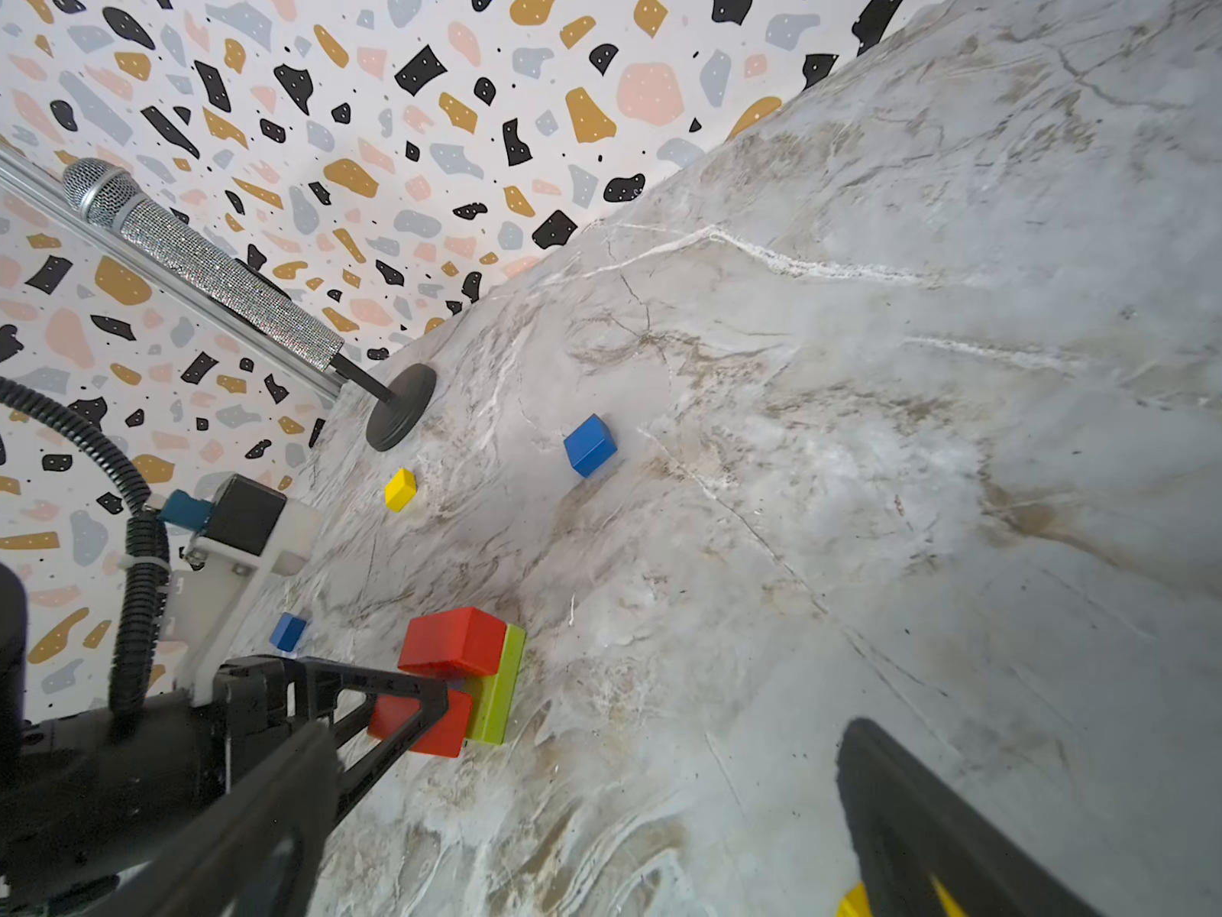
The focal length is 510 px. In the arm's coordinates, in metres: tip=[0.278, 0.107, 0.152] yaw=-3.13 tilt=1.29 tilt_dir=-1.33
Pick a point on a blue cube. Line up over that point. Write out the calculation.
Blue cube: at (587, 444)
Going straight down, the gripper lands at: (835, 845)
Offset right in the image ≈ -0.089 m
Offset up in the image ≈ 0.212 m
Image right, in the arm's axes = (cos(yaw), sin(yaw)) = (cos(-3.13), sin(-3.13)) = (-1.000, -0.012)
Image up, in the arm's axes = (-sin(yaw), cos(yaw)) = (0.012, -1.000)
Move = offset right · image right + offset up · image up = -0.089 · (-1.000, -0.012) + 0.212 · (0.012, -1.000) = (0.092, -0.211) m
New position = tip + move = (0.278, 0.107) + (0.092, -0.211) = (0.370, -0.104) m
Length of the move = √(0.092² + (-0.211)²) = 0.230 m
Already lined up (within 0.02 m)? 0.230 ≥ 0.02, so no
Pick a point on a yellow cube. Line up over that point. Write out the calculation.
Yellow cube: at (404, 485)
Going straight down, the gripper lands at: (835, 845)
Offset right in the image ≈ -0.313 m
Offset up in the image ≈ 0.293 m
Image right, in the arm's axes = (cos(yaw), sin(yaw)) = (cos(-3.13), sin(-3.13)) = (-1.000, -0.012)
Image up, in the arm's axes = (-sin(yaw), cos(yaw)) = (0.012, -1.000)
Move = offset right · image right + offset up · image up = -0.313 · (-1.000, -0.012) + 0.293 · (0.012, -1.000) = (0.317, -0.289) m
New position = tip + move = (0.278, 0.107) + (0.317, -0.289) = (0.595, -0.182) m
Length of the move = √(0.317² + (-0.289)²) = 0.429 m
Already lined up (within 0.02 m)? 0.429 ≥ 0.02, so no
